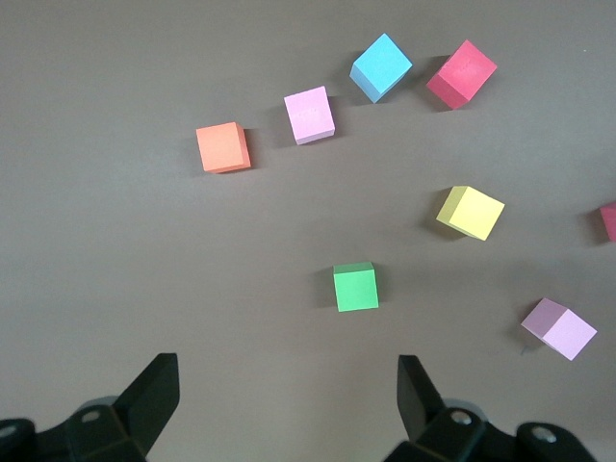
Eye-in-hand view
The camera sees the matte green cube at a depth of 56.6cm.
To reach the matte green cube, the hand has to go right.
